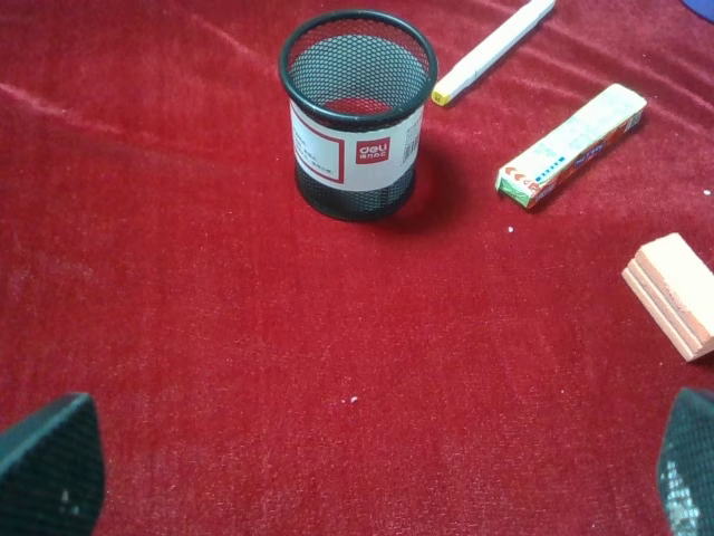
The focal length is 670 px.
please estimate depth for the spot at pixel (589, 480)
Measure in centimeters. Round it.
The depth is 36 cm.
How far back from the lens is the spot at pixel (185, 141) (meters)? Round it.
0.47 m or so.
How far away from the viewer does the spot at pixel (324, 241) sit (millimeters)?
431 mm.
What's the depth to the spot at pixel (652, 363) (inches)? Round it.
Somewhere near 15 in.
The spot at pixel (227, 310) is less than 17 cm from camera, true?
No
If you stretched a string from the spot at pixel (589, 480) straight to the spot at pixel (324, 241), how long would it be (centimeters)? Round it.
Just about 21 cm.
